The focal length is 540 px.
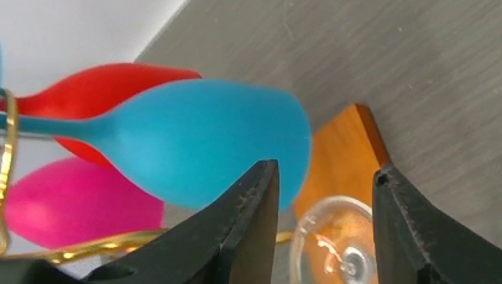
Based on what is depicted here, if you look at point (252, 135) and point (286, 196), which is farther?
point (286, 196)

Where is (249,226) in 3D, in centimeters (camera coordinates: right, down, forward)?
(0.0, 1.5, 9.8)

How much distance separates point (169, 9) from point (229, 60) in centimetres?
18.9

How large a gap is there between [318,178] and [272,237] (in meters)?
0.407

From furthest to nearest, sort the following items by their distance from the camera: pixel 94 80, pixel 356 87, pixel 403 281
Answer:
1. pixel 356 87
2. pixel 94 80
3. pixel 403 281

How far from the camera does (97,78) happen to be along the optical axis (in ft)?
1.227

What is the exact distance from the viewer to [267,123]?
0.992 ft

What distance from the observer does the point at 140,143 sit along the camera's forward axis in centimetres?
28.2

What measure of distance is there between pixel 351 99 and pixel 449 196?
0.145 m

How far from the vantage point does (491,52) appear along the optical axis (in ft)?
1.348

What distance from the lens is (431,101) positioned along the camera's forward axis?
1.493 ft

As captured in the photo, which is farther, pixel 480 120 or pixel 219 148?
pixel 480 120

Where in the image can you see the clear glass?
[340, 269]

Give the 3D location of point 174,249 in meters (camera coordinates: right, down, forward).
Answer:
(-0.012, 0.017, 0.088)

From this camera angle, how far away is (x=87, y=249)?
339mm

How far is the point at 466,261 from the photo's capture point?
75 mm

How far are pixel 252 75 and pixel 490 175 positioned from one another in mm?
335

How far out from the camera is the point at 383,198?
0.369 feet
